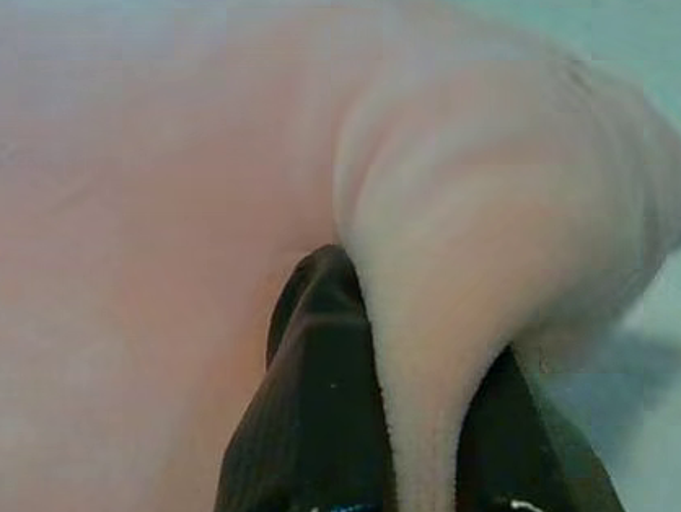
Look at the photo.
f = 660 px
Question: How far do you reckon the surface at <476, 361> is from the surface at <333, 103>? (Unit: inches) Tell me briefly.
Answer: As the crow flies, the surface at <476, 361> to the surface at <333, 103> is 2.5 inches.

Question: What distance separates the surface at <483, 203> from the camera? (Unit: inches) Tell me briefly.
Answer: Measured from the camera, the surface at <483, 203> is 2.9 inches away.

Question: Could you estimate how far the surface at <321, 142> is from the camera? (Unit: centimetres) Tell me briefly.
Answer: The surface at <321, 142> has a depth from the camera of 11.2 centimetres.

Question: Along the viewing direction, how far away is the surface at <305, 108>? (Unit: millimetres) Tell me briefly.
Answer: From where the picture was taken, the surface at <305, 108> is about 116 millimetres away.

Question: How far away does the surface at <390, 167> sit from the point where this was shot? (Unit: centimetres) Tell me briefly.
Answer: The camera sees the surface at <390, 167> at a depth of 9.0 centimetres.

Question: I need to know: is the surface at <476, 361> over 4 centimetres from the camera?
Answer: Yep.

